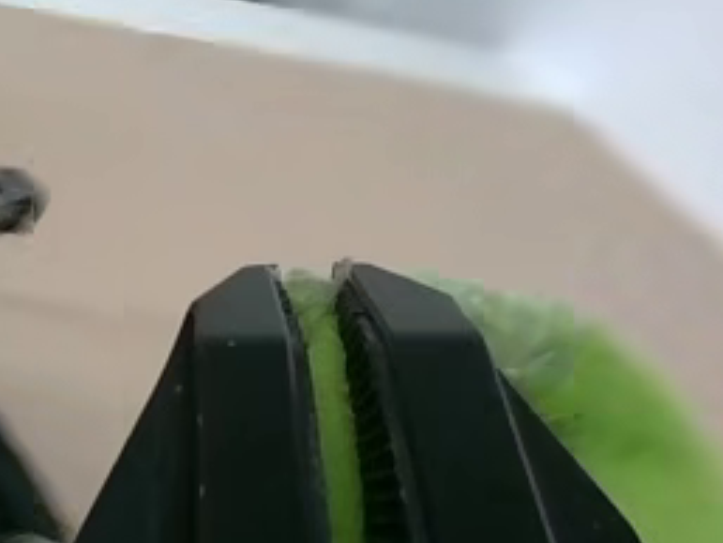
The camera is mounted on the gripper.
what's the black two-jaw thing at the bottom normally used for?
grasping and holding objects
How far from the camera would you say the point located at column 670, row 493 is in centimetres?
11.5 cm.
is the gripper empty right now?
No, there's something green pinched between the jaws.
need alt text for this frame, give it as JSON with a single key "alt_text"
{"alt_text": "Black gripper jaws holding a soft-looking bright green item over a beige surface, with a small dark grey object at the left edge."}
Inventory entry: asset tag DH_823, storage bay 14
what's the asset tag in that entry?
The asset tag is DH_823.
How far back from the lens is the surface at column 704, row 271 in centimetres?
76.2 cm.
